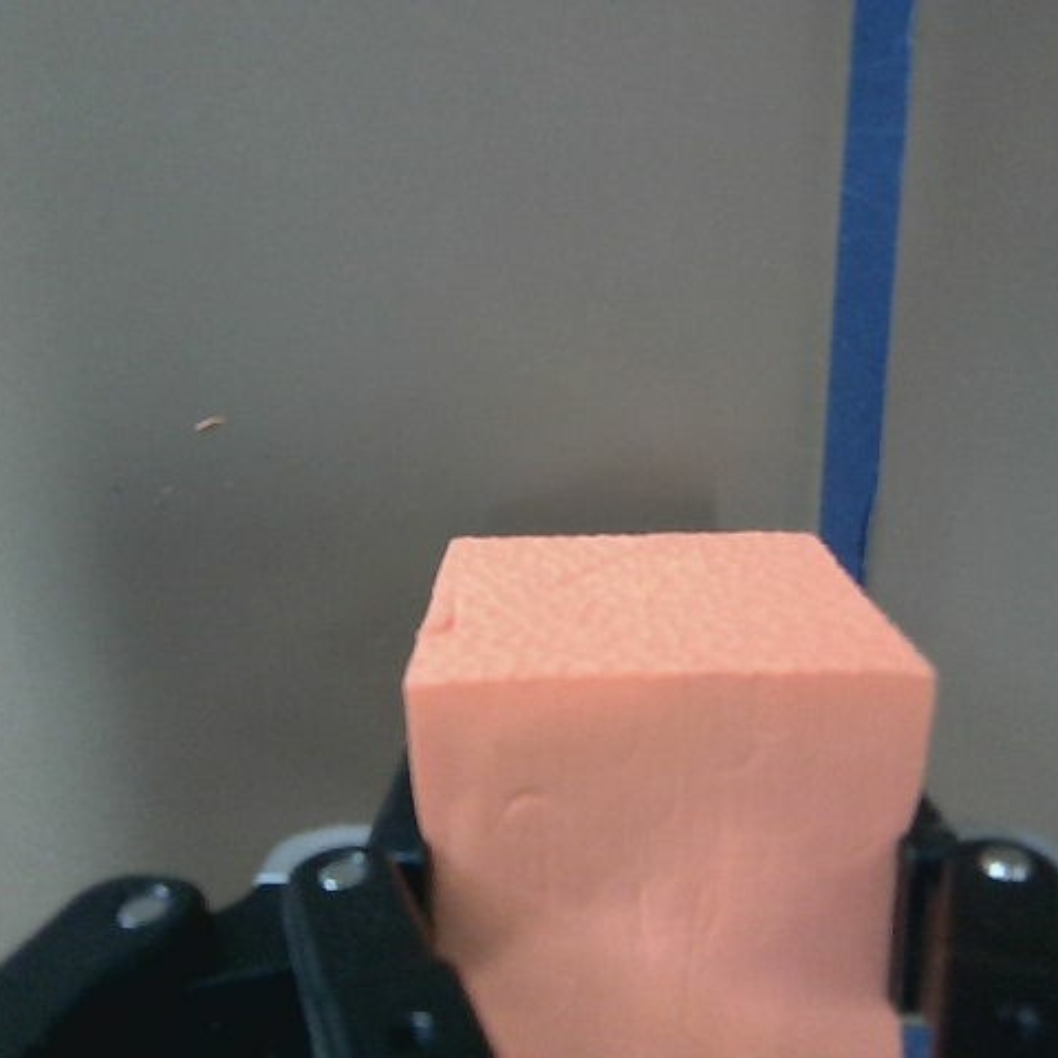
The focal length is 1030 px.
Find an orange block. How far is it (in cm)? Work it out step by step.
Location: (671, 726)
Edges: (415, 795), (918, 795)
Size in pixels = 918 - 415 = 503 px
True size ≈ 5.6 cm
Depth = focal length · true size / size in pixels = 1030 · 5.6 / 503 = 11.5 cm
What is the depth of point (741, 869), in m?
0.117
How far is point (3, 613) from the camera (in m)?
0.174
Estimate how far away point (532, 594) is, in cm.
13.6
